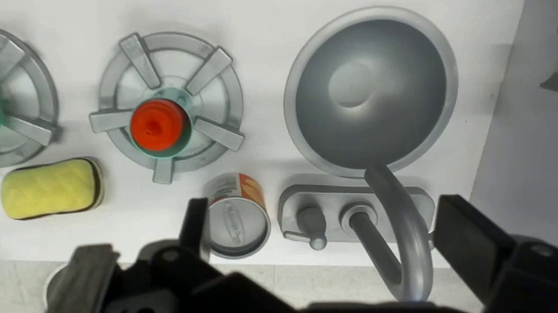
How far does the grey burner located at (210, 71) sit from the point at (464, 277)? 30.7 cm.
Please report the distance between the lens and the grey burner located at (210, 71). 39.7 cm.
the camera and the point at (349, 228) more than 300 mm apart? Yep.
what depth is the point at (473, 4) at 41.1 cm.
